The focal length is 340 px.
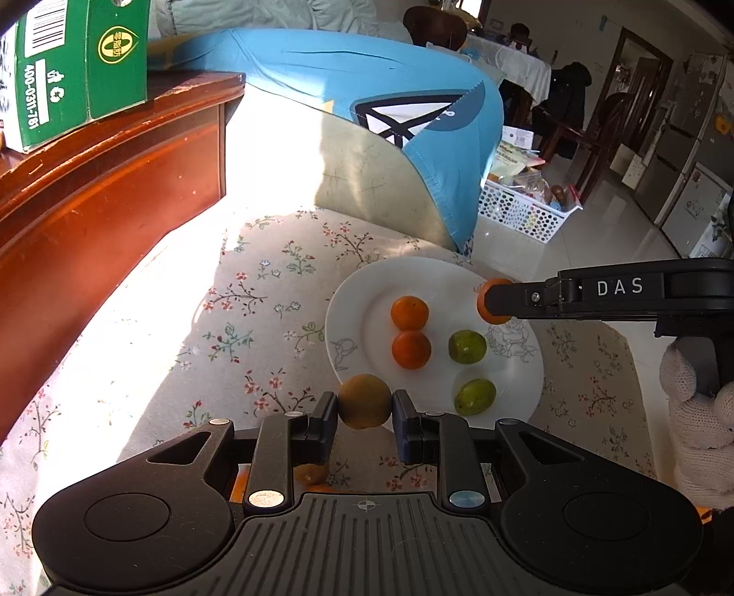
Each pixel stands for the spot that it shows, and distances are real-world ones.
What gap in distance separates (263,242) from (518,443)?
1.079 feet

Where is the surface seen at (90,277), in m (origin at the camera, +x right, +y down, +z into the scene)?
(-0.253, -0.036, 0.235)

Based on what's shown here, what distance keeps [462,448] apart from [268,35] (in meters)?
0.425

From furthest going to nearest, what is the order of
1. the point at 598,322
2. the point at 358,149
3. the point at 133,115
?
the point at 598,322
the point at 358,149
the point at 133,115

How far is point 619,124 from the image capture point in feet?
4.288

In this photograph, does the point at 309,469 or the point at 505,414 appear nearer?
the point at 309,469

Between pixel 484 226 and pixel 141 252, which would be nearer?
pixel 141 252

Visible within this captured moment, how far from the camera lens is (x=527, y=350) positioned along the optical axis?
302mm

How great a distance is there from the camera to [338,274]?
13.27 inches

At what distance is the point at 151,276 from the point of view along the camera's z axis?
29.0cm

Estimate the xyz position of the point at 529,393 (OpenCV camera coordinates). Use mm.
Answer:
(140, 67, 269)

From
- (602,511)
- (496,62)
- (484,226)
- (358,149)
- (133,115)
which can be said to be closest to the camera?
(602,511)

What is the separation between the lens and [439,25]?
1352mm

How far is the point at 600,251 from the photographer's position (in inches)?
53.52

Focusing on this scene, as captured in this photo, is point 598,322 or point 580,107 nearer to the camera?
point 598,322

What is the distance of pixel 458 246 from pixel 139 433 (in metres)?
0.383

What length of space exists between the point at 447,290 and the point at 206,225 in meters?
0.277

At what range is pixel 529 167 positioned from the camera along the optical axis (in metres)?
1.208

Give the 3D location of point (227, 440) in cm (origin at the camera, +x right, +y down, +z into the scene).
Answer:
(-3.9, 3.5, 8.6)

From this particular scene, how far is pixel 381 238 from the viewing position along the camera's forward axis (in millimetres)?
378

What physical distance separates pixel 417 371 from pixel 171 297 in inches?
9.12

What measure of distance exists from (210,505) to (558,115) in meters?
2.491

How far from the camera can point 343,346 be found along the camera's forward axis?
0.268 metres
